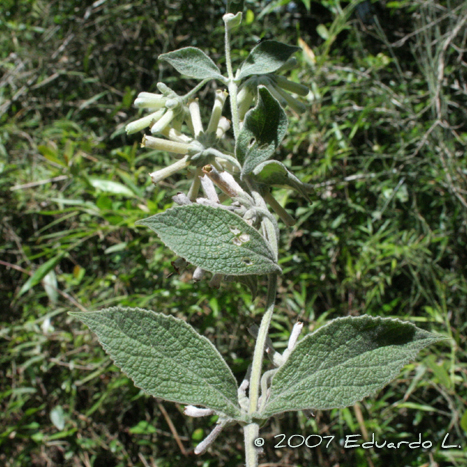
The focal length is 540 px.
Please report the distance between the lens and the white tubular flower seen at (165, 145). Tell me briefly.
=> Its depth is about 24.5 cm.
How far off is the green leaf seen at (345, 364) from whoever took this picture? Tell me briefly.
=> Roughly 20.4 cm.
how far is it the green leaf seen at (345, 364) to the white tubular flower seen at (165, 145)
Tell me briefly.
=> Estimated: 12.2 cm.
I want to know how far the surface at (250, 238) is from the camera. Tell me briefly.
=> That's 20.6 cm.
Tell me how far it is between the surface at (250, 238) and the surface at (184, 395). Tell me briefly.
=> approx 6.5 cm
What depth does the camera see the surface at (184, 395) at? Tell me briefly.
=> The depth is 20.6 cm.
i need the depth for the surface at (217, 375)
Tell me briefly.
=> The depth is 21.4 cm.
